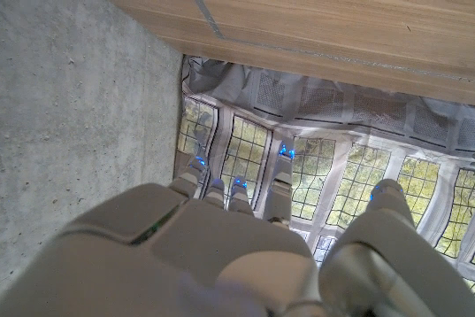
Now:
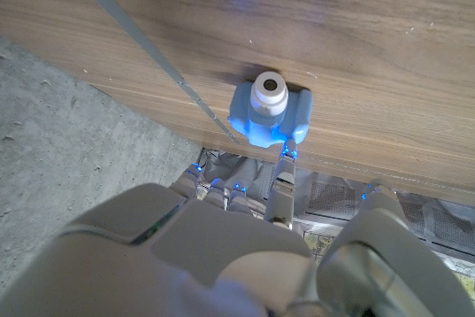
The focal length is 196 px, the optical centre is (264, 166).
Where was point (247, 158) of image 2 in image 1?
[233, 65]
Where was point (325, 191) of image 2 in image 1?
[315, 95]
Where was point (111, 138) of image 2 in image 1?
[75, 25]
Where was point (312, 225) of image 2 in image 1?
[301, 129]
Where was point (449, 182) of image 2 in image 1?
[436, 65]
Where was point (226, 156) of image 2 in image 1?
[211, 63]
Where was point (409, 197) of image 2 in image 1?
[395, 96]
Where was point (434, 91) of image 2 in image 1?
out of view
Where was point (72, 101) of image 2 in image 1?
out of view
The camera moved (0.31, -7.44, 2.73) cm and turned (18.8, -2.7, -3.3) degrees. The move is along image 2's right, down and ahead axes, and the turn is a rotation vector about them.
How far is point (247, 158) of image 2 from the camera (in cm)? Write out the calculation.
Match in image 1: (233, 65)
Lens distortion: small, but non-square pixels can throw off triangulation
Estimated depth ≈ 83.8 cm
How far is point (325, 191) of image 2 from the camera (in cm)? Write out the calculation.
Match in image 1: (315, 95)
Lens distortion: small, but non-square pixels can throw off triangulation
Estimated depth ≈ 78.3 cm
